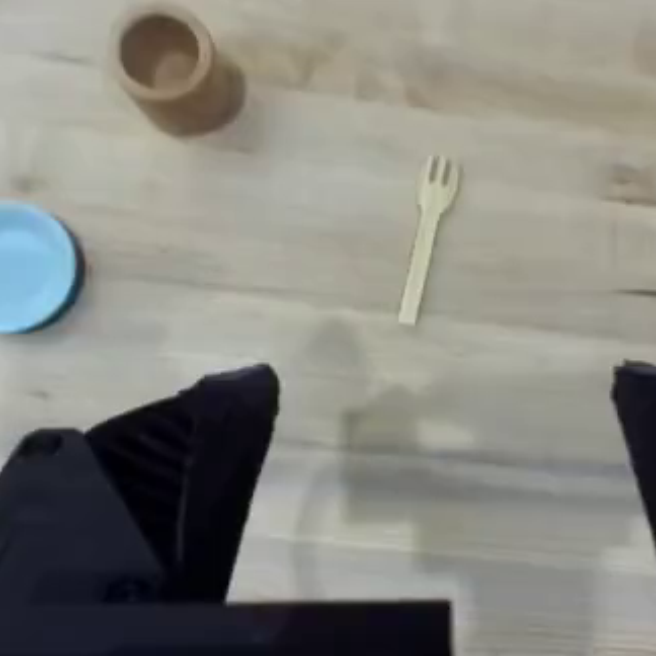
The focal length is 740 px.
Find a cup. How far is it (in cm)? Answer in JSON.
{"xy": [173, 69], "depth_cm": 44.9}
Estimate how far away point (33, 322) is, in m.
0.44
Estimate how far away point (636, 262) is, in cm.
48.5
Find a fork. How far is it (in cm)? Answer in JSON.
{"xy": [428, 237], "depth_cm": 47.0}
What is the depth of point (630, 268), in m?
0.48
